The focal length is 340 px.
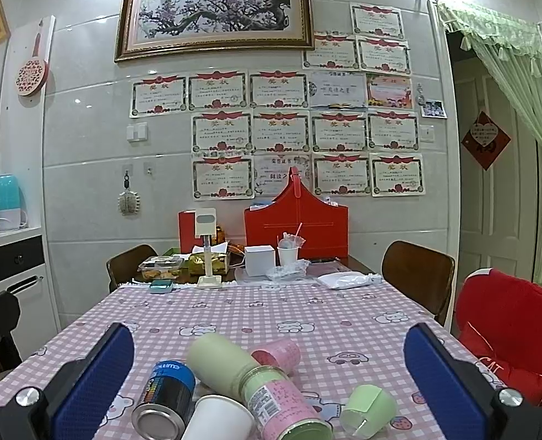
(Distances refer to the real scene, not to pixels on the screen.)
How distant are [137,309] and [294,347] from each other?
1.565 feet

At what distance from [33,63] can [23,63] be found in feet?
0.405

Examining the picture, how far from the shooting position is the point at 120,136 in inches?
58.63

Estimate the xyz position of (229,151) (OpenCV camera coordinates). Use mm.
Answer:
(-188, -310, 1519)

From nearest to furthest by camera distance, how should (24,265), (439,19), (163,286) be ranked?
(163,286) < (24,265) < (439,19)

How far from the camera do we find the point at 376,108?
152.2 centimetres

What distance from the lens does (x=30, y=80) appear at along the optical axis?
53.13 inches

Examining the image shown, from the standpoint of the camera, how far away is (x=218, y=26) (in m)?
1.444

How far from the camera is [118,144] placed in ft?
4.895

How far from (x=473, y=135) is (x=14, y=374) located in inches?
108.79

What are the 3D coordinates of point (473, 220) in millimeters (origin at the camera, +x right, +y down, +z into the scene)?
(1527, -10, 2249)

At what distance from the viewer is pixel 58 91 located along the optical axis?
4.749 ft

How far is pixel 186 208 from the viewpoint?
5.031 ft

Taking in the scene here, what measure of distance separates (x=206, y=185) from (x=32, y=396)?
1498mm

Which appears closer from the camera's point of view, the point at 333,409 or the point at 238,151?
the point at 333,409

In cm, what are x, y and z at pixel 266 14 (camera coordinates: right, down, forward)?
(-2.0, -100.5, 144.4)

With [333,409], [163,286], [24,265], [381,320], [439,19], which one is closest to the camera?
[333,409]

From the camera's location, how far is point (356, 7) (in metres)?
1.466

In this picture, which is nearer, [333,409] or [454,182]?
[333,409]

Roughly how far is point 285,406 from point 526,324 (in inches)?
23.84

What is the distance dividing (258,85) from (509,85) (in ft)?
4.713

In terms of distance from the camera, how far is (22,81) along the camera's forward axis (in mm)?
1348

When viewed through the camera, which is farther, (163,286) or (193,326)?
(163,286)
